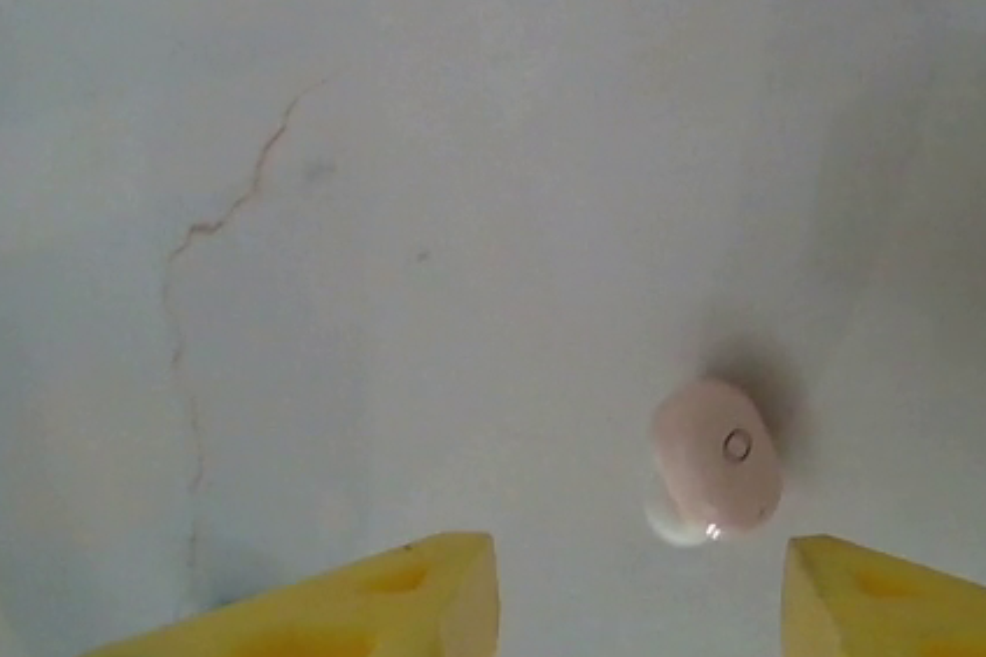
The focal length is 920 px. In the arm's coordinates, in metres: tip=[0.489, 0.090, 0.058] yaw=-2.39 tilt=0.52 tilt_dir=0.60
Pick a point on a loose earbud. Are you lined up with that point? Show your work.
Loose earbud: at (719, 460)
Spot straight below the gripper: (756, 433)
Error right in the image ~ -0.004 m
Error up in the image ~ -0.003 m
Image right, in the arm's axes = (cos(yaw), sin(yaw)) = (cos(-2.39), sin(-2.39)) = (-0.731, -0.683)
Image up, in the arm's axes = (-sin(yaw), cos(yaw)) = (0.683, -0.731)
Move = error right * image right + error up * image up = -0.004 * (-0.731, -0.683) + (-0.003) * (0.683, -0.731) = (0.001, 0.005) m
Goal = tip + move = (0.489, 0.090) + (0.001, 0.005) = (0.490, 0.095) m
Length of the move = sqrt(0.001**2 + 0.005**2) = 0.005 m
Lined up (within 0.02 m)? 0.005 < 0.02, so yes
